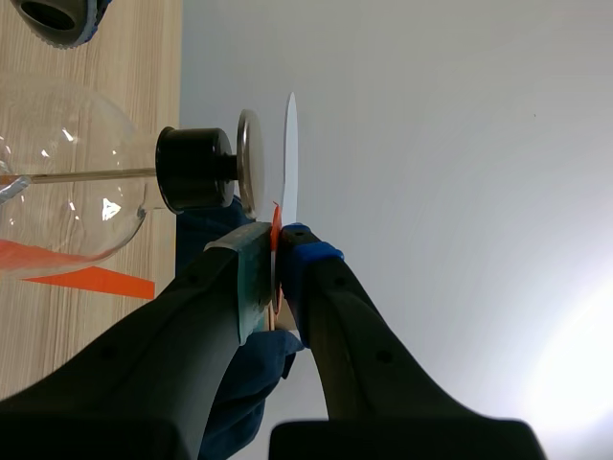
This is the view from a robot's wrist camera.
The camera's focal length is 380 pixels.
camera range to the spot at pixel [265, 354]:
0.52 metres.
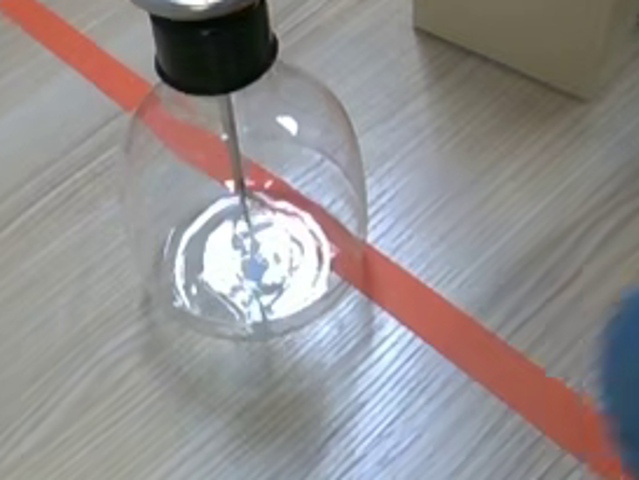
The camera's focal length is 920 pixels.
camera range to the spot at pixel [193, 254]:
0.34 metres.
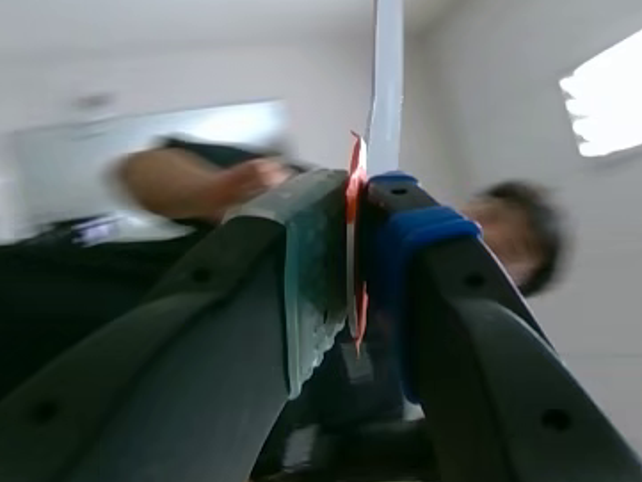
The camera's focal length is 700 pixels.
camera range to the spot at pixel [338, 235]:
0.12 metres.
